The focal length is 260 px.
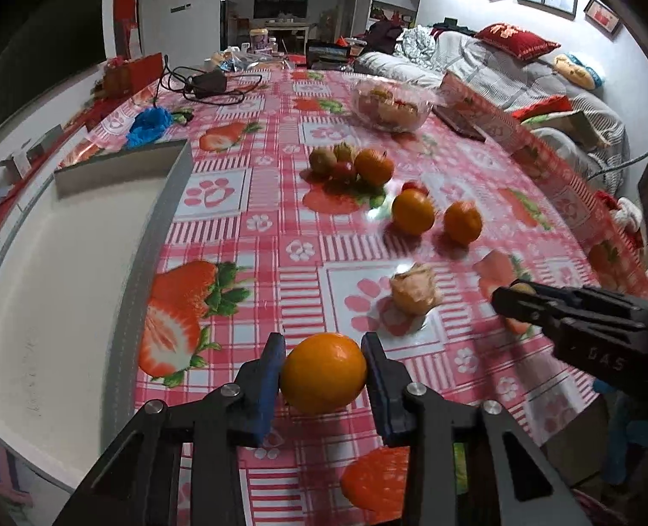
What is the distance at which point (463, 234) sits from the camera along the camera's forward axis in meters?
0.190

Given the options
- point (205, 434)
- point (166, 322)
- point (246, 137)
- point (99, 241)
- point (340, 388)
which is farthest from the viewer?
point (246, 137)

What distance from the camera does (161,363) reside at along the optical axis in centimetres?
12.2

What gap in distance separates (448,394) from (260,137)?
0.316 m

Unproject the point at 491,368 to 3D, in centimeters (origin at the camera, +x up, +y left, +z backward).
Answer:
(-6.9, -11.3, -13.9)

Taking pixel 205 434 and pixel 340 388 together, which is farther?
pixel 340 388

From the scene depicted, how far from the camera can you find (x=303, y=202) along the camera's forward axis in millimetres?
215

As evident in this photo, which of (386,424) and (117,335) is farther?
(117,335)

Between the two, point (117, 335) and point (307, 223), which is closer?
point (117, 335)

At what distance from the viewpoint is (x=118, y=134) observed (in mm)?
302

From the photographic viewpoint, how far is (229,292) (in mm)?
157

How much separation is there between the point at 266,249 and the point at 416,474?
16.2 cm

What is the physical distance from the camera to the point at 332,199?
0.221m

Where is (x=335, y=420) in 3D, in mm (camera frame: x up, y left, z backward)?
(-81, -6, -116)

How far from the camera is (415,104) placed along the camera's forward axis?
0.347 m

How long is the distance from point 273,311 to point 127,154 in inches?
9.41

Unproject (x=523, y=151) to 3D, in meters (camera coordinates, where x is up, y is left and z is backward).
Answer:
(0.223, -0.389, -0.365)

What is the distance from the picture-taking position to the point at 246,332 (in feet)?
0.465

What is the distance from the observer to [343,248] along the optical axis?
188 millimetres

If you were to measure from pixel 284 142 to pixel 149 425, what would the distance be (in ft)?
0.965

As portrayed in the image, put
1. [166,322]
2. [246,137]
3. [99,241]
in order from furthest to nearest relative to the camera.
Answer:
[246,137] → [99,241] → [166,322]

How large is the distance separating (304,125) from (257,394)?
0.334m

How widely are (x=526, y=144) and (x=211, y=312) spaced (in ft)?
1.888
